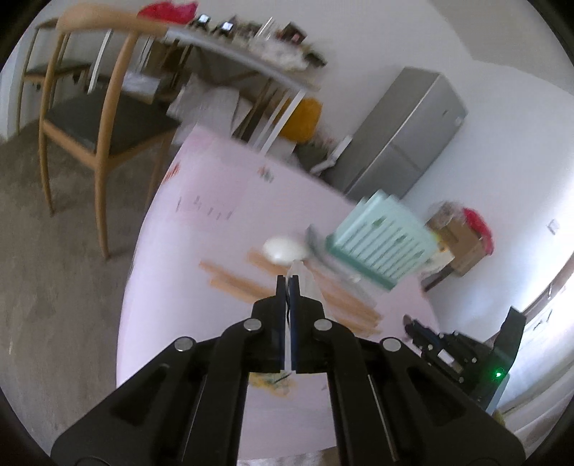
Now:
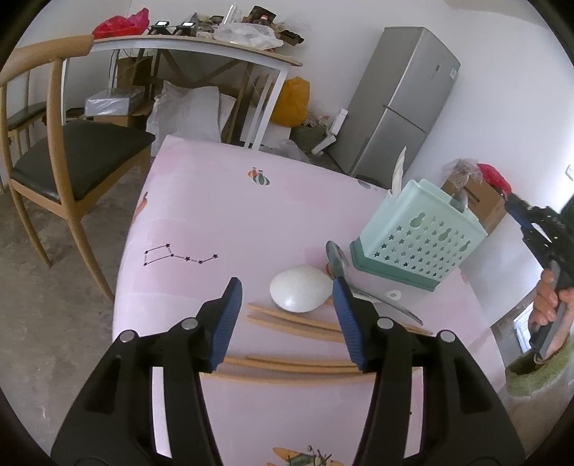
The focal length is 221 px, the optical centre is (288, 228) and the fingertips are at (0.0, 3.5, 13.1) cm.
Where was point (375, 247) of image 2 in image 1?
[343, 238]
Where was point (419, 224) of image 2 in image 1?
[380, 225]
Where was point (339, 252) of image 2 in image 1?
[317, 234]
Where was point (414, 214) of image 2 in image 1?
[377, 216]
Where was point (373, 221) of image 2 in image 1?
[345, 220]
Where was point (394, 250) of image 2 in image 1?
[358, 244]
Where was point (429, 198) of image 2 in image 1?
[391, 206]
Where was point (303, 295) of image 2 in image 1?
[287, 254]
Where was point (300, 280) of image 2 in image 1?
[286, 245]
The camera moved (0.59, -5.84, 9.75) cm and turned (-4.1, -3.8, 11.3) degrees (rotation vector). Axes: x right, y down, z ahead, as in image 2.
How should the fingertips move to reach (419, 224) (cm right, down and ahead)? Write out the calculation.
In image 1: (380, 225)
Lens distortion: noticeable, but triangulation still works here
Without the rotation = (380, 225) rotated by (4.1, 3.8, -11.3) degrees = (394, 189)
Parallax in y = 189 - 224 = -35 px
Pixels from centre = 189 - 228 = -39 px
Depth = (focal length × move down - pixels from centre × move ahead) / parallax = (221 × (-5.84) - (-39) × 9.75) / (-35) = (-1290.64 - (-380.25)) / (-35) = -910.39 / (-35) = 26.0 cm
Right of the camera ≈ 17.7 cm
Down from the camera ≈ -0.6 cm
Offset = (right, down, depth) - fingertips = (17.7, -0.6, 26.0) - (0.0, 3.5, 13.1) = (17.7, -4.1, 12.9) cm
Is that point where the fingertips would close? no
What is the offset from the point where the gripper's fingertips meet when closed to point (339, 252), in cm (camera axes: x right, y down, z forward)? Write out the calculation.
In image 1: (317, 234)
Lens distortion: small
Without the rotation = (317, 234) rotated by (4.1, 3.8, -11.3) degrees = (331, 211)
Parallax in y = 211 - 252 = -41 px
Pixels from centre = 211 - 228 = -17 px
Depth = (focal length × move down - pixels from centre × move ahead) / parallax = (221 × (-5.84) - (-17) × 9.75) / (-41) = (-1290.64 - (-165.75)) / (-41) = -1124.89 / (-41) = 27.4 cm
Right of the camera ≈ 6.5 cm
Down from the camera ≈ 3.0 cm
Offset = (right, down, depth) - fingertips = (6.5, 3.0, 27.4) - (0.0, 3.5, 13.1) = (6.5, -0.5, 14.3) cm
Is that point where the fingertips would close? no
